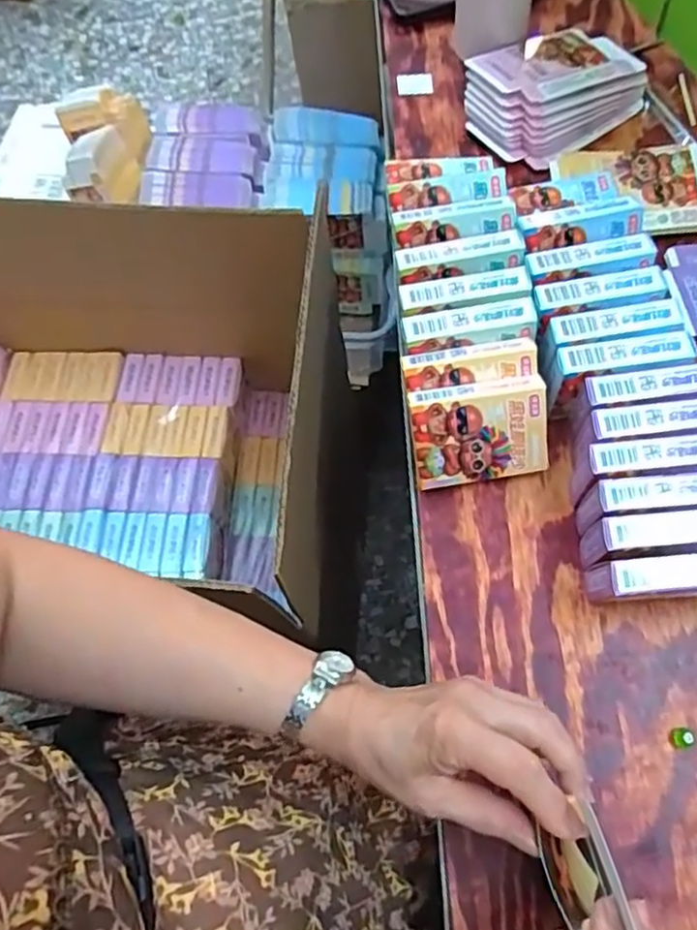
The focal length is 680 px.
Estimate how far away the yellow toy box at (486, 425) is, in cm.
46.8
